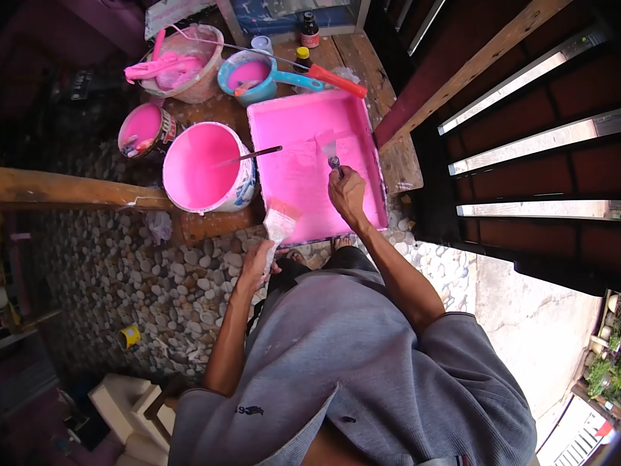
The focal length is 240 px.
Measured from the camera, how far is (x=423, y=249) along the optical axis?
1337 millimetres

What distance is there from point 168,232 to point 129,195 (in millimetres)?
209

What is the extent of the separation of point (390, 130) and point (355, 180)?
120 mm

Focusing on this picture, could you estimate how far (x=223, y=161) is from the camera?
51.1 centimetres

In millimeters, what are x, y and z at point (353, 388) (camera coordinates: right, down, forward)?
(44, 153, 196)

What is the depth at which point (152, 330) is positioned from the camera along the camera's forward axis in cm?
139.1

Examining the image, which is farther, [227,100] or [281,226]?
[227,100]

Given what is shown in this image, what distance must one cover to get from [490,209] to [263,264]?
1.786 meters

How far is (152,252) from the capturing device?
1363 millimetres

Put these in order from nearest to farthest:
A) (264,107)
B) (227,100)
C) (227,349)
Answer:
(227,349) < (264,107) < (227,100)

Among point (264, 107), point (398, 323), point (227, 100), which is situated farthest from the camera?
point (227, 100)

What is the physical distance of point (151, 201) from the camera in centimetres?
45.9

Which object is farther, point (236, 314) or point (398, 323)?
point (236, 314)

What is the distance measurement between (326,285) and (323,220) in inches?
8.11

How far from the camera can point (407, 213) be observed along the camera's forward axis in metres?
1.306

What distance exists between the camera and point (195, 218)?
59.8 cm

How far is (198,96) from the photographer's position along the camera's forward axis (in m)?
0.533

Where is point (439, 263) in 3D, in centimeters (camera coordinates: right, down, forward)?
(83.0, 19.4, 136.9)

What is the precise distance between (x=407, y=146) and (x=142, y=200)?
667 mm

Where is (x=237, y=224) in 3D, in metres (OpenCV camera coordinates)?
(-0.187, -0.022, 0.597)

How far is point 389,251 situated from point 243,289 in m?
0.266

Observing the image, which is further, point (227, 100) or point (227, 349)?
point (227, 100)

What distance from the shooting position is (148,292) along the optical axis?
1.356 m
